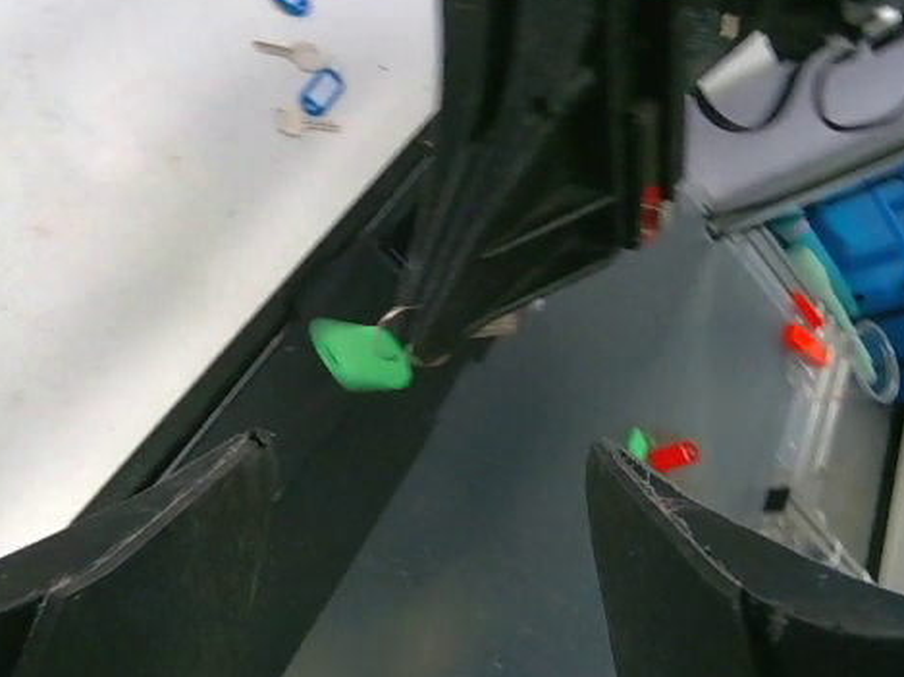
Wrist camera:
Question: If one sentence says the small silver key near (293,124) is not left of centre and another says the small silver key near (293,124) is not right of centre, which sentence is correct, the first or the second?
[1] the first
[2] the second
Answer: 2

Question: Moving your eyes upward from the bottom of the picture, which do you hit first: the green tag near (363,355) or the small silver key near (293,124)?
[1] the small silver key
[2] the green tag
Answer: 2

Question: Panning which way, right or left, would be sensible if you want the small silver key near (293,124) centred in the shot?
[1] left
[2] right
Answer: 1

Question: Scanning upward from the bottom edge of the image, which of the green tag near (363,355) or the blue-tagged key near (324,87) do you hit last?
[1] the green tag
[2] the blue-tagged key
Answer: 2

